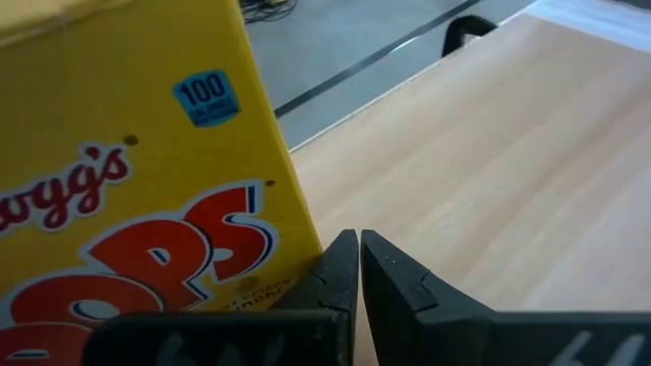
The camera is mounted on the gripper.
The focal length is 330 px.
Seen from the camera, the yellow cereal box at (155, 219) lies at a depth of 7.0 cm.
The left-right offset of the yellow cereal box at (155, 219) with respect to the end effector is 4.7 cm to the left.
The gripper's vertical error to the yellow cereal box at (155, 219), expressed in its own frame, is 2.5 cm up.
